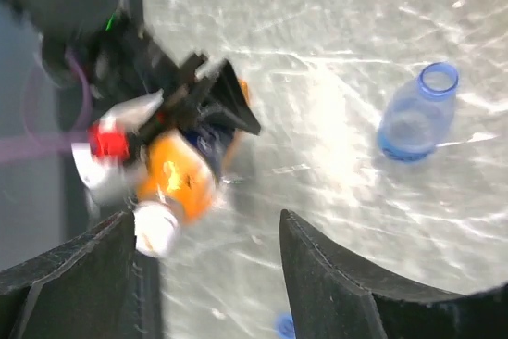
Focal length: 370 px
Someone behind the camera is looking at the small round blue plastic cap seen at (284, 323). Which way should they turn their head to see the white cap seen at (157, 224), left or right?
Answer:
Left
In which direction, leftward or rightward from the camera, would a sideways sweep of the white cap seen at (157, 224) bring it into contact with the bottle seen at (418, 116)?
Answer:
Rightward
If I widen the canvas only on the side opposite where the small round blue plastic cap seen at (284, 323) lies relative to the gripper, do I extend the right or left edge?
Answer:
Left
